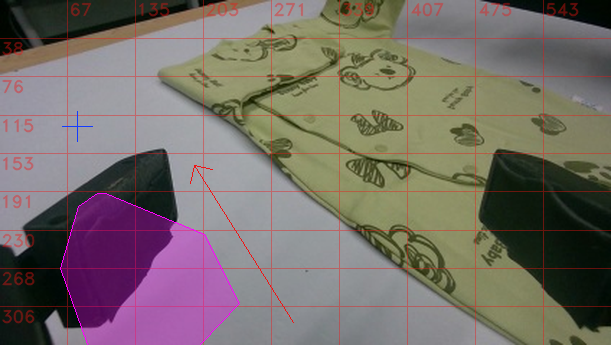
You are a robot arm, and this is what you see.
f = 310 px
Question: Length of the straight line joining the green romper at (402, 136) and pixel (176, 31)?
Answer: Approx. 306 millimeters

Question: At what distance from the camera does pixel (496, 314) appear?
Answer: Approx. 149 millimeters

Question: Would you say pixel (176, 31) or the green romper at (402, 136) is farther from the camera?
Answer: Pixel (176, 31)

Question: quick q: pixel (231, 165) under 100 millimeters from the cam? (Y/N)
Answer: N

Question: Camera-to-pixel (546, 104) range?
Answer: Approx. 286 millimeters

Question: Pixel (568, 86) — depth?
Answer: Approx. 315 millimeters

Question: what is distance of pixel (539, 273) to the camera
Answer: Approx. 70 millimeters

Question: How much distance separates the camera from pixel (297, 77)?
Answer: Approx. 291 millimeters

